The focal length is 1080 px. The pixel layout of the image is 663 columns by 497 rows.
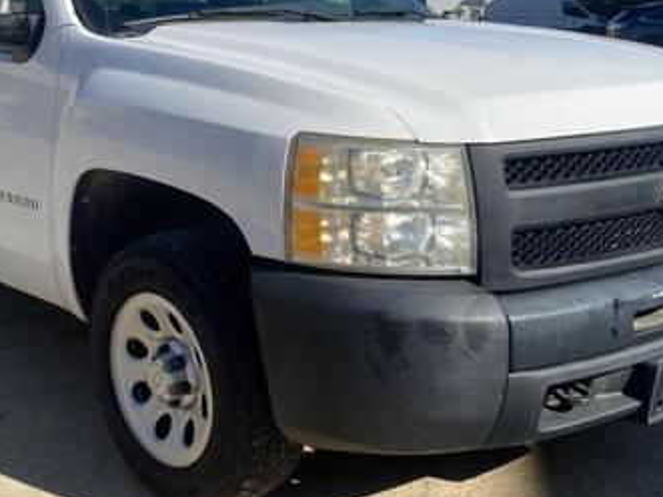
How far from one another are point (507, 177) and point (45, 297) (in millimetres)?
1894

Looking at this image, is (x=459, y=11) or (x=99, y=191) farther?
(x=459, y=11)

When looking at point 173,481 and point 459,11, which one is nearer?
point 173,481

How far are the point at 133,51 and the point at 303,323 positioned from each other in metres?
1.12

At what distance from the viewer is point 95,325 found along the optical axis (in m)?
3.51

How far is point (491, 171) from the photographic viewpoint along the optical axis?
278 centimetres

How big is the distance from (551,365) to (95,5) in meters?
1.97

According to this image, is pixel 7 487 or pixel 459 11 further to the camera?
pixel 459 11

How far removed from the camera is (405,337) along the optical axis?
2719 mm

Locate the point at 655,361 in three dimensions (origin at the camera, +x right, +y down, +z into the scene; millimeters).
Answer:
(888, 308, 3076)

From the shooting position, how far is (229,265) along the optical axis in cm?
309

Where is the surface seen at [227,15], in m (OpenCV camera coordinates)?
(-0.38, -0.85, 3.88)

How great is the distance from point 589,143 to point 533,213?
0.95ft

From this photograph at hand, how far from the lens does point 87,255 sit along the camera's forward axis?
11.9 feet

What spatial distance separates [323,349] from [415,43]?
1.26m

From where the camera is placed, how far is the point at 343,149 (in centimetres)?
276

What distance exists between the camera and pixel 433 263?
2789mm

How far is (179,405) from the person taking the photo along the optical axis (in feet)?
11.0

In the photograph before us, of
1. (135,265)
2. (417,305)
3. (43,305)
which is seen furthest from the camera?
(43,305)

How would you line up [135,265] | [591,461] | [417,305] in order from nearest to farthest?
[417,305] → [135,265] → [591,461]

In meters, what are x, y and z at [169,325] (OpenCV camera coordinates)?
(-0.50, 0.23, 3.30)

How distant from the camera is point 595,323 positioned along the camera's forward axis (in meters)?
2.91

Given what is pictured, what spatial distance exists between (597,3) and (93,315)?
1574 inches
